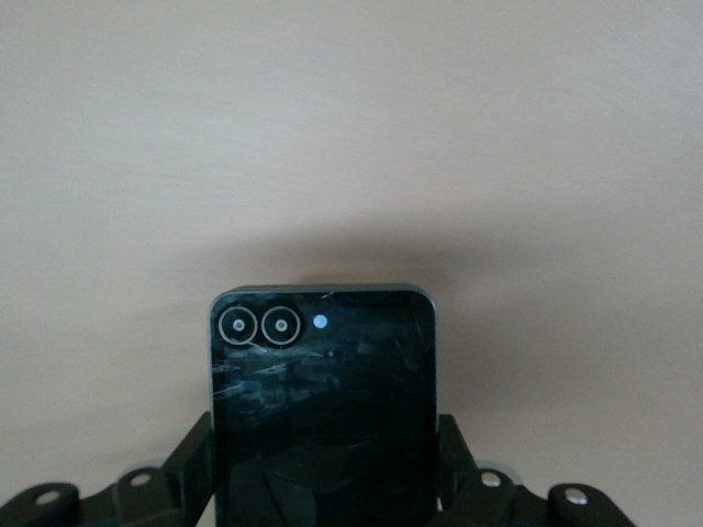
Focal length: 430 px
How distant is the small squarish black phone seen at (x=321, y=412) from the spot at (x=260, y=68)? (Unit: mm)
Approximately 147 mm.

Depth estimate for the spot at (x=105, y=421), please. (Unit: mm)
Estimated at 208 mm.

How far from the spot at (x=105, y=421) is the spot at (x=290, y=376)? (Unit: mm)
Just about 136 mm.

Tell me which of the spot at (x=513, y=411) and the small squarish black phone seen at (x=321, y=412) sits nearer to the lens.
That would be the small squarish black phone seen at (x=321, y=412).

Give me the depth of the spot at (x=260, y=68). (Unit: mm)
I'd say 187 mm.

